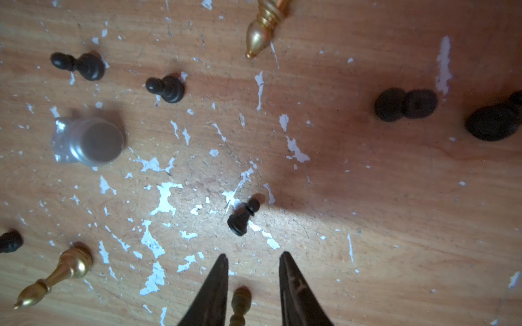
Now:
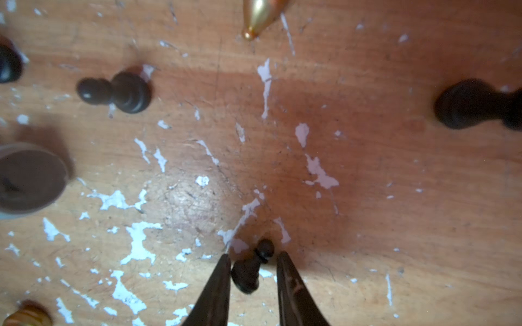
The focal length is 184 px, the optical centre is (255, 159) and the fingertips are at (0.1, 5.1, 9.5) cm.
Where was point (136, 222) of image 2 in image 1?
[165, 182]
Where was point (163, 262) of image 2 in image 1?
[181, 215]
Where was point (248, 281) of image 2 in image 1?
[242, 226]
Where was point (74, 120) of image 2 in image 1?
[132, 106]
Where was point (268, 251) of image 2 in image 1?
[255, 206]
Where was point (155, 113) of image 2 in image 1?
[185, 104]
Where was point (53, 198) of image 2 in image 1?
[114, 157]
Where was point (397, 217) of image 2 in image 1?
[353, 187]
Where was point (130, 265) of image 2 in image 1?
[157, 216]
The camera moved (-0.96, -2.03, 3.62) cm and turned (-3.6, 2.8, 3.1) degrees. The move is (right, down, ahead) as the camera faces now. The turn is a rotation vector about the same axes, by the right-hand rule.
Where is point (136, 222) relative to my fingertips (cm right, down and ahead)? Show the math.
Match in image 1: (165, 182)
Lens distortion: small
Corrected for the turn = (165, 182) rotated by (3.6, -2.8, -3.1) degrees = (155, 176)
Shift in y = 176 - 222 = -46 px
Pixels from centre = 176 - 159 = 17 px
Depth = (focal length * move down - pixels from centre * move ahead) / shift = (184 * (-2.03) - 17 * 3.62) / (-46) = (-373.52 - 61.54) / (-46) = -435.06 / (-46) = 9.5 cm
Right of the camera = (x - centre x) * depth / focal length = (136 - 255) * 9.5 / 184 = -6.1 cm
Down from the camera = (y - centre y) * depth / focal length = (222 - 159) * 9.5 / 184 = 3.3 cm
From the fingertips = (right, down, depth) - fingertips = (-6.1, 3.3, 9.5) - (0.1, 5.1, 9.5) = (-6.2, -1.8, 0.0) cm
Between the fingers? no
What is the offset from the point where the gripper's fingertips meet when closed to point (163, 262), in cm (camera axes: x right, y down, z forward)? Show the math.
Match in image 1: (181, 215)
Lens distortion: small
Corrected for the turn = (181, 215) rotated by (3.6, -2.8, -3.1) degrees = (175, 208)
Shift in y = 208 - 262 = -54 px
Pixels from centre = 208 - 159 = 49 px
Depth = (focal length * move down - pixels from centre * move ahead) / shift = (184 * (-2.03) - 49 * 3.62) / (-54) = (-373.52 - 177.38) / (-54) = -550.9 / (-54) = 10.2 cm
Right of the camera ≈ -5.1 cm
Down from the camera ≈ 5.4 cm
From the fingertips = (right, down, depth) - fingertips = (-5.1, 5.4, 10.2) - (0.1, 5.1, 9.5) = (-5.2, 0.3, 0.7) cm
Between the fingers? no
